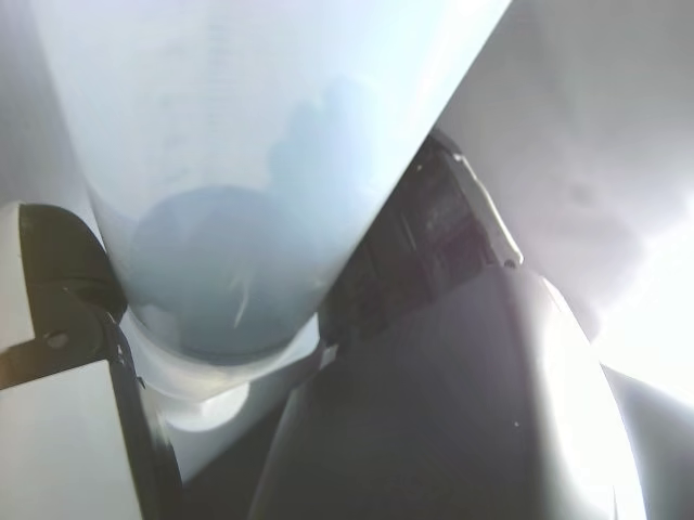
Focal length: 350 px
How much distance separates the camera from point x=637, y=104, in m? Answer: roughly 0.234 meters
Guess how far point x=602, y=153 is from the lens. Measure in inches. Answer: roughly 10.1 inches
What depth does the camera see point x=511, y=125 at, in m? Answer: roughly 0.284 meters
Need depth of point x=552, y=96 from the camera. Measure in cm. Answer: roughly 26.3 centimeters
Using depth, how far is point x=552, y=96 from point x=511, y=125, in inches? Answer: roughly 1.3 inches
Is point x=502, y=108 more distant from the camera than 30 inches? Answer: nope
